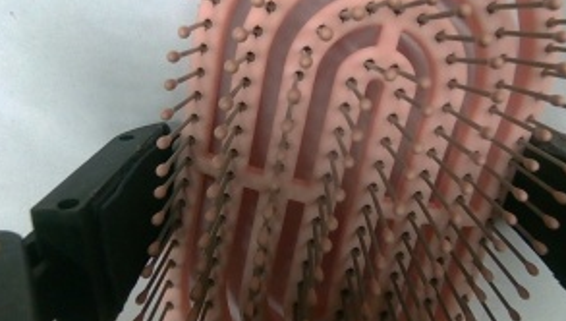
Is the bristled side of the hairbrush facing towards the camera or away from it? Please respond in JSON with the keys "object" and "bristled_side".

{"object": "hairbrush", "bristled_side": "facing towards the camera"}

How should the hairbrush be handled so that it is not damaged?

It should be held gently by its frame or handle so that the thin bristles are not bent.

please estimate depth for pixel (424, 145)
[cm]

It's roughly 7.5cm from the lens.

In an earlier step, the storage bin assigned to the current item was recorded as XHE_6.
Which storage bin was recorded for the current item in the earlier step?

The storage bin recorded for the current item was XHE_6.

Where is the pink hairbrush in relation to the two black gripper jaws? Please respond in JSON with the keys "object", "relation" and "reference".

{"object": "pink hairbrush", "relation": "between", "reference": "black gripper jaws"}

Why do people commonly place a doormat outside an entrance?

People place a doormat outside an entrance so that dirt and moisture can be wiped from shoes before going indoors.

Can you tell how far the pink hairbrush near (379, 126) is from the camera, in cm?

About 7.4cm from the camera.

